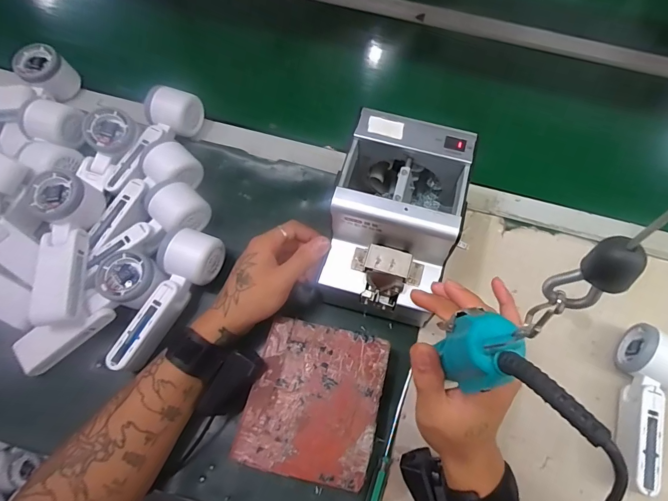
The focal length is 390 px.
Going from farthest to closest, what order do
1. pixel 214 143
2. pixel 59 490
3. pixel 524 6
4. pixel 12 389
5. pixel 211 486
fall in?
pixel 524 6 → pixel 214 143 → pixel 12 389 → pixel 211 486 → pixel 59 490

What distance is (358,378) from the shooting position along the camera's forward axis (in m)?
0.401

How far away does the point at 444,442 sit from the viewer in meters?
0.298

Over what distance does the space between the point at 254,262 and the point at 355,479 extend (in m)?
0.230

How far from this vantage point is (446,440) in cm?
29.5

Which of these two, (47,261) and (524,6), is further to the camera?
(524,6)

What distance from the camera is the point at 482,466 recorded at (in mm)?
313

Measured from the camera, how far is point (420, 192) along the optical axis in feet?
1.514

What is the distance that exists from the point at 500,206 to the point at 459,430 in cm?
32.5

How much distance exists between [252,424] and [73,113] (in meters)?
0.449

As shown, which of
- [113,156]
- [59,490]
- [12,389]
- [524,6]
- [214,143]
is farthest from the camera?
[524,6]

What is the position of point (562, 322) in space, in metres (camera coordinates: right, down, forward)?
(0.279, 0.087, 0.450)

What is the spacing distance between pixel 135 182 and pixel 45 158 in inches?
4.18

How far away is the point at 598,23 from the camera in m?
0.899

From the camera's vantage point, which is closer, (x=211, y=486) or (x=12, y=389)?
(x=211, y=486)

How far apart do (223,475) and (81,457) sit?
0.416 ft

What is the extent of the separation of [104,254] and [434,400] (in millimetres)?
393

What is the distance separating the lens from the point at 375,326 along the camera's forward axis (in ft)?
1.518

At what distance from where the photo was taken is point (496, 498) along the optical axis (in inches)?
12.34

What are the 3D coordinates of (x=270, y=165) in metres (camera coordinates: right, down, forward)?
(-0.084, -0.116, 0.548)

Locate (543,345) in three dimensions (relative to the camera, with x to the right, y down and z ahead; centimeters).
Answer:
(24.8, 11.2, 44.0)

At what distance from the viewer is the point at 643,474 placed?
347 mm

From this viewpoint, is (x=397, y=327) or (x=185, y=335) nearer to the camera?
(x=185, y=335)
